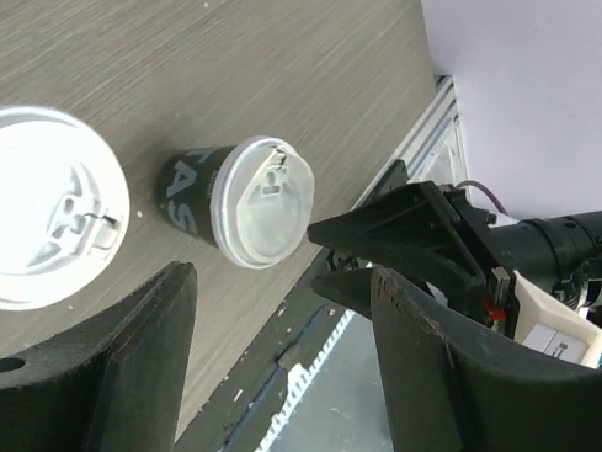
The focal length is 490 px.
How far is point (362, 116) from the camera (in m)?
0.588
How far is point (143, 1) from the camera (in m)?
0.339
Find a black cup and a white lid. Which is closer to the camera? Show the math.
Black cup: pixel (186, 181), depth: about 33.0 cm
White lid: pixel (16, 203), depth: about 19.9 cm
Comparison: 19.9 < 33.0
Closer to the camera: white lid
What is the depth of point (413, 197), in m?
0.301
